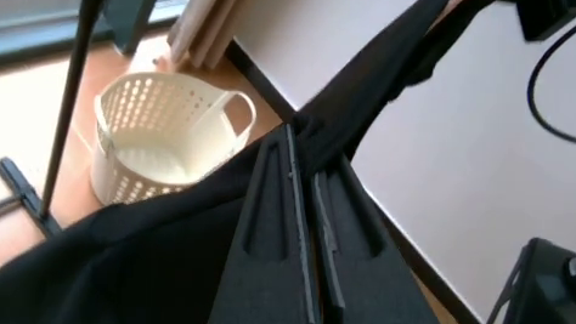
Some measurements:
Q: Can you tell how far the spot at (x=167, y=160) is from the camera? Answer in a sentence.
A: It's roughly 1.41 meters from the lens.
Q: Can you tell how far the spot at (x=356, y=13) is from the camera? Answer in a sentence.
A: It's roughly 1.56 meters from the lens.
Q: Can you tell how far the spot at (x=568, y=152) is from the camera? Answer in a sentence.
A: It's roughly 1.27 meters from the lens.
Q: Can you tell how far the spot at (x=430, y=254) is from the camera? Answer in a sentence.
A: It's roughly 1.68 meters from the lens.
Q: Can you tell how far the spot at (x=159, y=95) is from the camera? Answer in a sentence.
A: It's roughly 1.21 meters from the lens.
Q: Can you tell how far the spot at (x=485, y=299) is from the camera? Answer in a sentence.
A: It's roughly 1.62 meters from the lens.
Q: Can you tell if the spot at (x=566, y=232) is more than 0.7 meters away from the camera? Write 1 for yes and 0 for no.
A: 1
